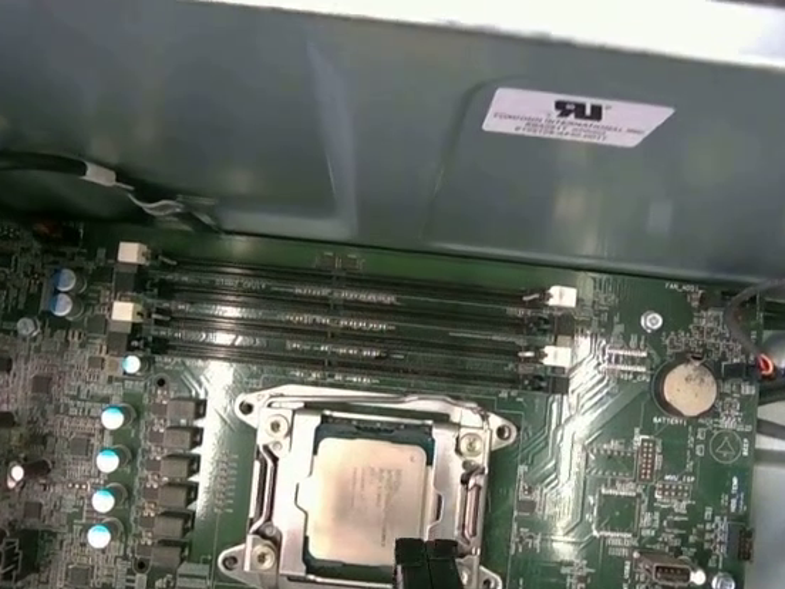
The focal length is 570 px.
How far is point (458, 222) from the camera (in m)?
0.174
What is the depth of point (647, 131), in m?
0.101
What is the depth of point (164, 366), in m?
0.204
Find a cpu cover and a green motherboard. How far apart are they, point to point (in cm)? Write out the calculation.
Cpu cover: pixel (363, 414), depth: about 20.0 cm
Green motherboard: pixel (606, 468), depth: about 20.8 cm
Difference across the image: about 9.2 cm
Depth difference = 20.8 - 20.0 = 0.8 cm
Distance = sqrt(difference across the image^2 + depth difference^2) = sqrt(9.2^2 + 0.8^2) = 9.2 cm
